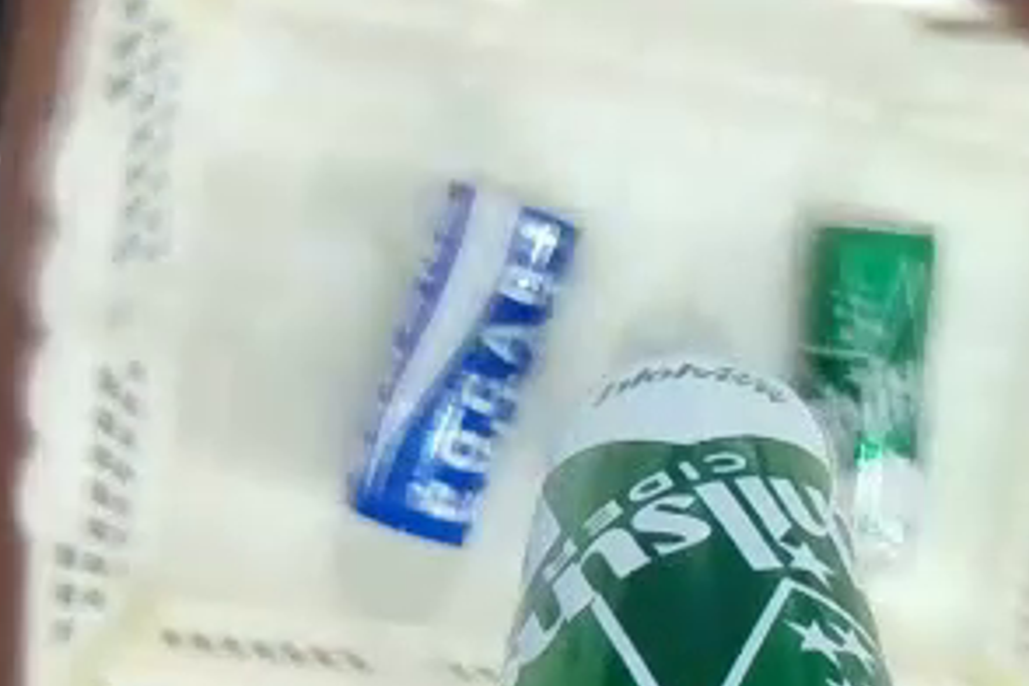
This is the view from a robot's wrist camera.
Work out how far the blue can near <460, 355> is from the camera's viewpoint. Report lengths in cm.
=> 44.4 cm
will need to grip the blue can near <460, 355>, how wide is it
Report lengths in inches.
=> 2.0 in
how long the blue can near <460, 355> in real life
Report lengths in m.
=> 0.125 m
